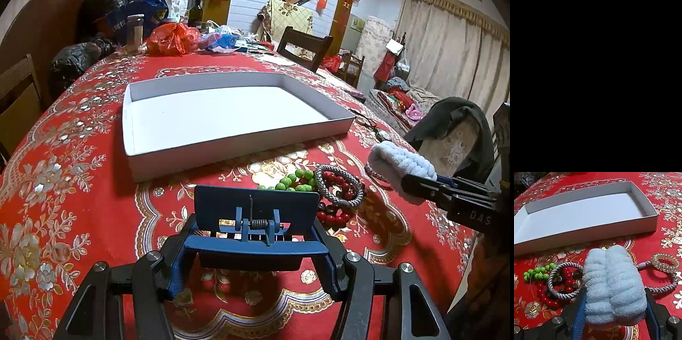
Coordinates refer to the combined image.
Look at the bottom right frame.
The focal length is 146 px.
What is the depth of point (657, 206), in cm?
32.6
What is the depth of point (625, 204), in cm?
34.1
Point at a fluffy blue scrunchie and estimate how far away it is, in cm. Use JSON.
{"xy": [615, 288], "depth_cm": 10.3}
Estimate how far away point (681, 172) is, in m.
0.56
